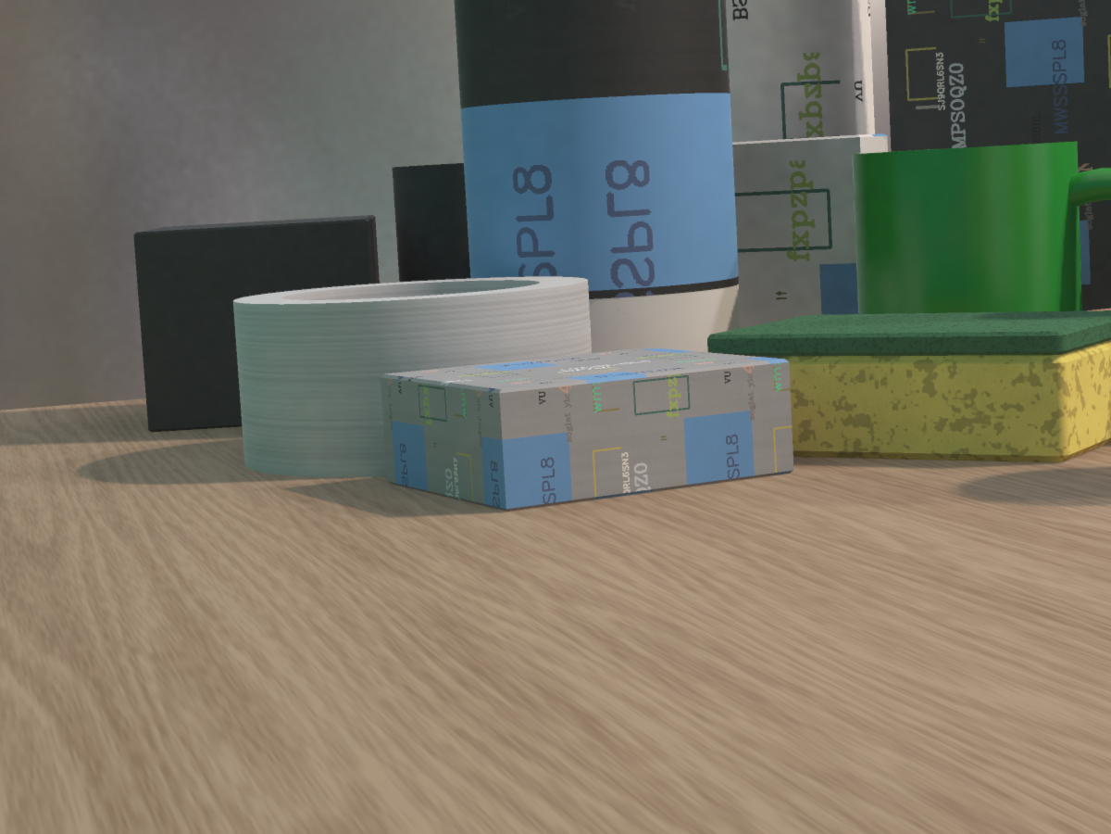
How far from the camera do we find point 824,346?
0.601 metres

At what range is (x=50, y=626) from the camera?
1.413ft

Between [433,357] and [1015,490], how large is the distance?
168 millimetres

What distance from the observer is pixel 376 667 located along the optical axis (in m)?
0.379

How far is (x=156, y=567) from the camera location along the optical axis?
1.613 feet

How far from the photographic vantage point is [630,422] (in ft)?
1.827

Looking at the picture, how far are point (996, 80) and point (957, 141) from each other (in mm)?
25

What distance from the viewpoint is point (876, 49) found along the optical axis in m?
4.318

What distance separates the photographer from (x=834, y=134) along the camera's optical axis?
2.854ft

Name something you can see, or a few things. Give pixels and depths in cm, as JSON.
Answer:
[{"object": "sponge", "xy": [942, 383], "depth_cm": 58.5}]

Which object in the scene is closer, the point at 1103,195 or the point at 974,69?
the point at 1103,195

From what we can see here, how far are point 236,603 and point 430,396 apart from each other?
14.0 cm

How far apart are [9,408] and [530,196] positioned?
3.771m

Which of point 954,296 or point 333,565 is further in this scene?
point 954,296

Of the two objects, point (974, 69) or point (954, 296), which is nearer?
point (954, 296)

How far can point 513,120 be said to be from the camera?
706mm

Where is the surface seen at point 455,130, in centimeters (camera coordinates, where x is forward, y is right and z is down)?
(430.5, -19.1, -54.5)

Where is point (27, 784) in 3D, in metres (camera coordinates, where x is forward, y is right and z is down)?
(0.316, -0.074, 0.051)
